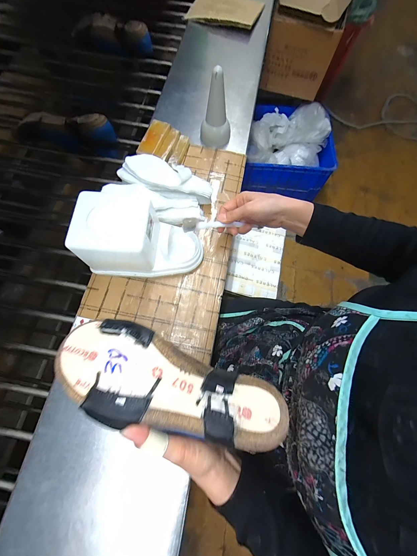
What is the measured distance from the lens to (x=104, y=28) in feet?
2.174

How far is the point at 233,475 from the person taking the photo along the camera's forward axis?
23.7 cm

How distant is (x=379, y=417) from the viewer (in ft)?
0.528

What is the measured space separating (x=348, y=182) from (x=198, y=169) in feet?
4.754

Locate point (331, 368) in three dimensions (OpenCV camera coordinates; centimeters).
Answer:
(11.1, 8.3, 20.9)

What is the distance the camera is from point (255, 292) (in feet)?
2.213

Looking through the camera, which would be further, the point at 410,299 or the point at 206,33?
the point at 206,33

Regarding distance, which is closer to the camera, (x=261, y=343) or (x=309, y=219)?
(x=309, y=219)

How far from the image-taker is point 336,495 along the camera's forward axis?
0.546ft

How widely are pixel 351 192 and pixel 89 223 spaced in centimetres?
168.2

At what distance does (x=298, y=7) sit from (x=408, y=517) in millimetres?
1418

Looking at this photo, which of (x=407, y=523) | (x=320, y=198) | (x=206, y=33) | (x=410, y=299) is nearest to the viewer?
(x=407, y=523)

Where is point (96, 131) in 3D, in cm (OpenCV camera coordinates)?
(-25.7, -33.7, 53.8)

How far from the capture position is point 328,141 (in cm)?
123.0

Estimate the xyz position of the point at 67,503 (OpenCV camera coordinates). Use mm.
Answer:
(-197, 315, 324)

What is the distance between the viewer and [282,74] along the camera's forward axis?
3.758ft

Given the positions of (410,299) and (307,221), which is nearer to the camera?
(410,299)

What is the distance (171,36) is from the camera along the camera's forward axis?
0.742 m

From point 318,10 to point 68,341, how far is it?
1.361 metres

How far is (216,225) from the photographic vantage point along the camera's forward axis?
385 millimetres

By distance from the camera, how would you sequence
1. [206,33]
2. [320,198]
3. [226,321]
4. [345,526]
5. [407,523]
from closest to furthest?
[407,523]
[345,526]
[226,321]
[206,33]
[320,198]

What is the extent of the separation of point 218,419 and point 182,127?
1.931 ft

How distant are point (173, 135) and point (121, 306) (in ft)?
1.217
